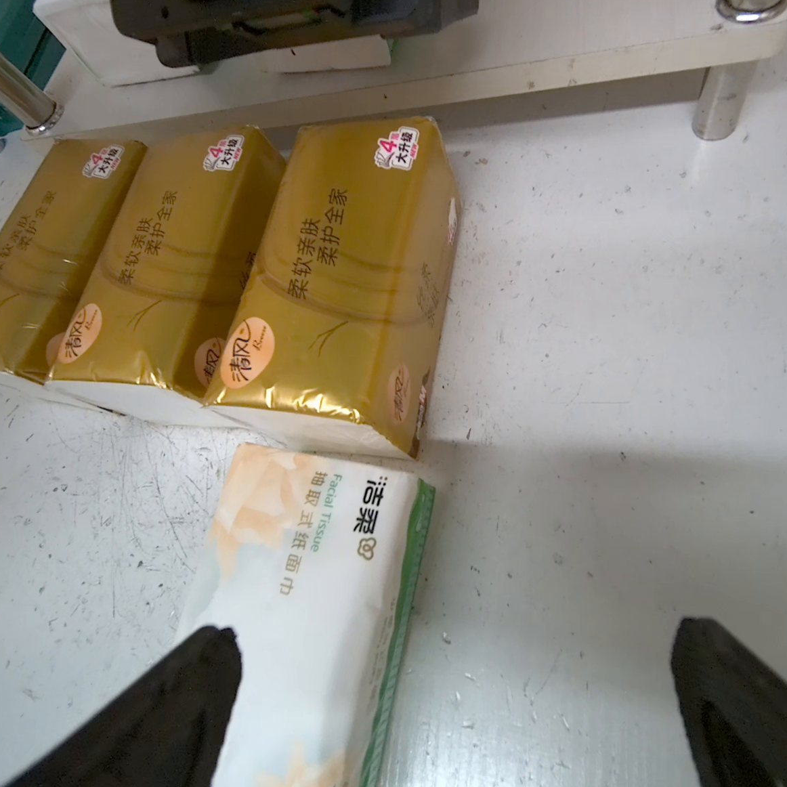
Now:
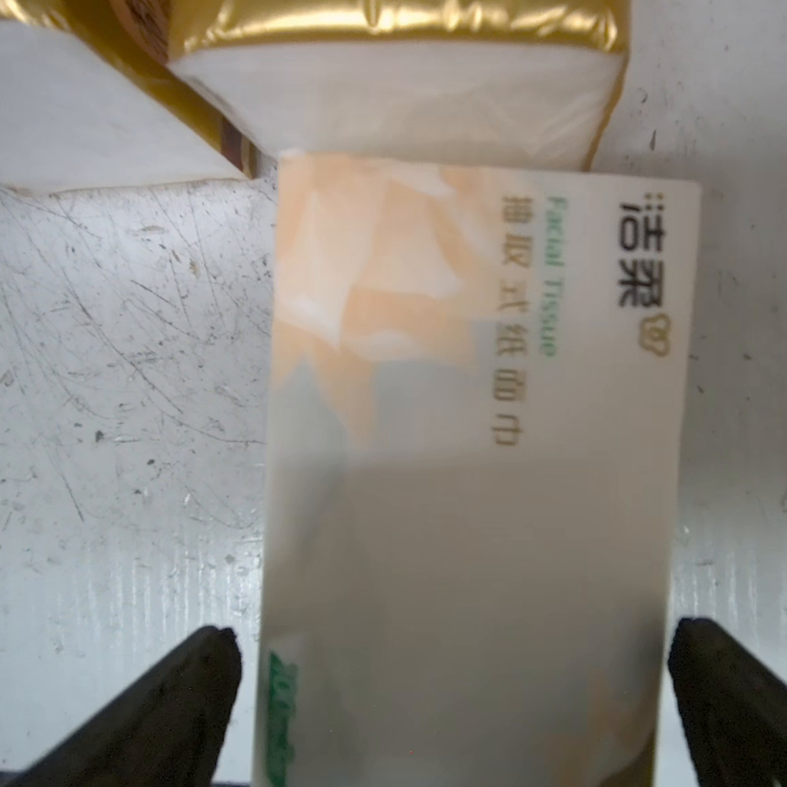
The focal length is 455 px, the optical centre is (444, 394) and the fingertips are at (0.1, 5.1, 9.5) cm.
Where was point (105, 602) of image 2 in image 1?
[106, 676]
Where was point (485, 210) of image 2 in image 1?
[305, 477]
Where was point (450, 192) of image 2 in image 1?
[294, 467]
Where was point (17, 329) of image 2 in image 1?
[123, 494]
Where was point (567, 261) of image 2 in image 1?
[334, 505]
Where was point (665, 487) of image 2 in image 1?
[354, 631]
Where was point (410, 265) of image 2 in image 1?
[266, 499]
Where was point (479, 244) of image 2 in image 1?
[297, 493]
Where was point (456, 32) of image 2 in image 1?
[298, 410]
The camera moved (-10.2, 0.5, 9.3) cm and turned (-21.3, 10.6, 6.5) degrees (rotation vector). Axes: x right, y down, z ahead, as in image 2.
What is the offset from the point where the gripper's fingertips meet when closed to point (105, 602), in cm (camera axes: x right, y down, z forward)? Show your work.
In image 1: (106, 676)
Lens distortion: small, but non-square pixels can throw off triangulation
Depth ~ 15.8 cm
Right of the camera ~ -11.8 cm
Down from the camera ~ 6.8 cm
From the fingertips = (right, down, depth) - fingertips = (-11.8, 6.8, 15.8) - (0.1, 5.1, 9.5) = (-11.9, 1.7, 6.3) cm
Would closing now pinch that exact spot? no
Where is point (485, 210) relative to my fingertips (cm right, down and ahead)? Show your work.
In image 1: (305, 477)
Lens distortion: small
Without the rotation = (305, 477) rotated by (21.3, -10.6, -6.5) degrees = (208, 327)
Shift in x = 208 - 485 = -277 px
Pixels from centre = 208 - 444 = -236 px
Depth = (focal length * move right - pixels from centre * move ahead) / shift = (455 * (-10.2) - (-236) * 9.3) / (-277) = (-4641 - (-2194.8)) / (-277) = -2446.2 / (-277) = 8.8 cm
Right of the camera ~ 0.8 cm
Down from the camera ~ -3.3 cm
From the fingertips = (right, down, depth) - fingertips = (0.8, -3.3, 8.8) - (0.1, 5.1, 9.5) = (0.7, -8.4, -0.7) cm
Would closing now pinch that exact spot? no
